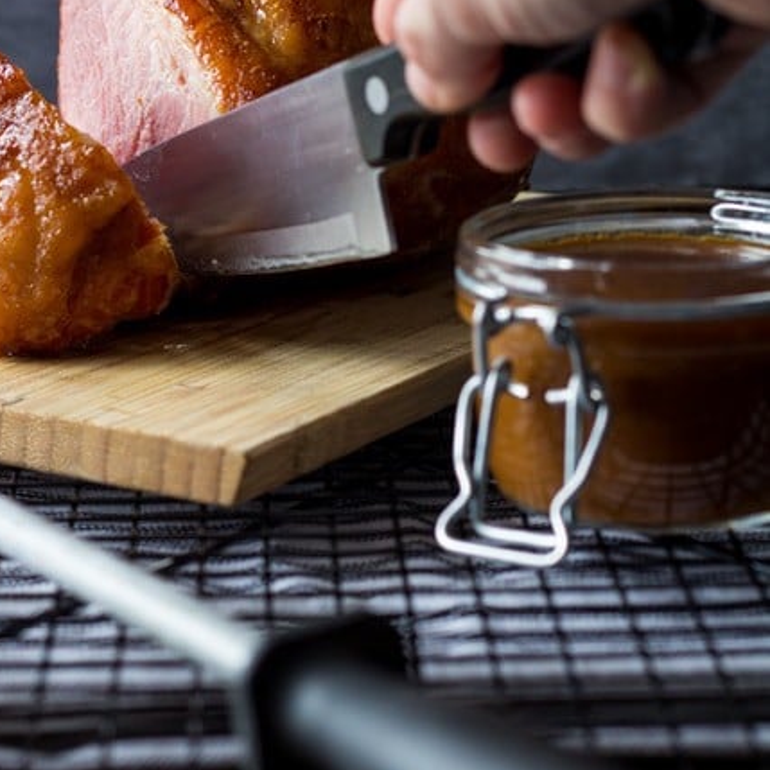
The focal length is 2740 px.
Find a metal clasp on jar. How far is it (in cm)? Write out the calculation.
Position in the image: (478, 440)
Endpoints: (499, 560), (541, 306)
Size in the image = sqrt((541 - 499)**2 + (560 - 306)**2) = 257 px
Actual size ~ 7.5 cm
Distance from the camera = focal length * actual size / size in the image = 2740 * 7.5 / 257 = 80.0 cm
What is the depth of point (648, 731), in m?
0.729
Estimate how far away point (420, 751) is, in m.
0.643
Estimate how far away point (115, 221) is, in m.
0.934
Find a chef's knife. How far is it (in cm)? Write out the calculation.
Position in the image: (336, 155)
Endpoints: (164, 219), (708, 9)
Size in the image = sqrt((708 - 164)**2 + (219 - 9)**2) = 583 px
Actual size ~ 19.2 cm
Distance from the camera = focal length * actual size / size in the image = 2740 * 19.2 / 583 = 90.2 cm
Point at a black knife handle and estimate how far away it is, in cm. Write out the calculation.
Position in the image: (419, 126)
Endpoints: (354, 115), (720, 15)
Size in the image = sqrt((720 - 354)**2 + (115 - 15)**2) = 379 px
Actual size ~ 11.5 cm
Distance from the camera = focal length * actual size / size in the image = 2740 * 11.5 / 379 = 83.1 cm
